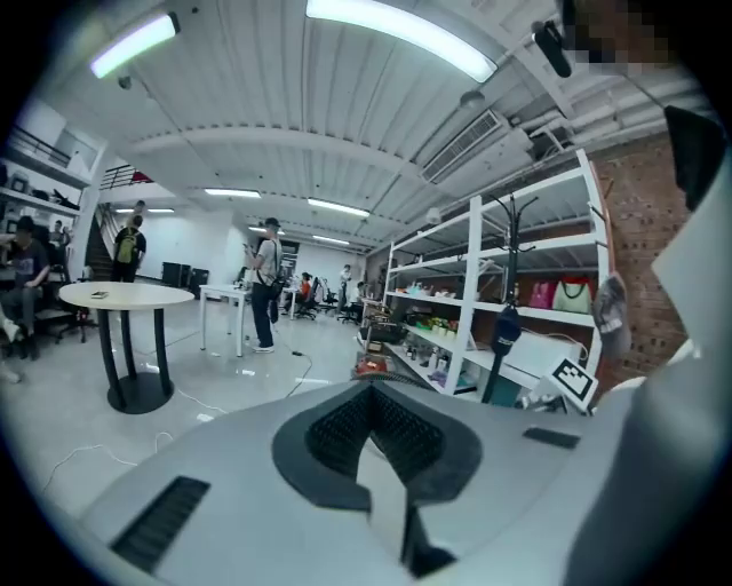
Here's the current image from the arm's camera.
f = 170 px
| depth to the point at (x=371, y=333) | 2.15 m |
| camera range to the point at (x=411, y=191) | 2.95 m |
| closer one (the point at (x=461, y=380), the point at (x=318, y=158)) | the point at (x=461, y=380) |
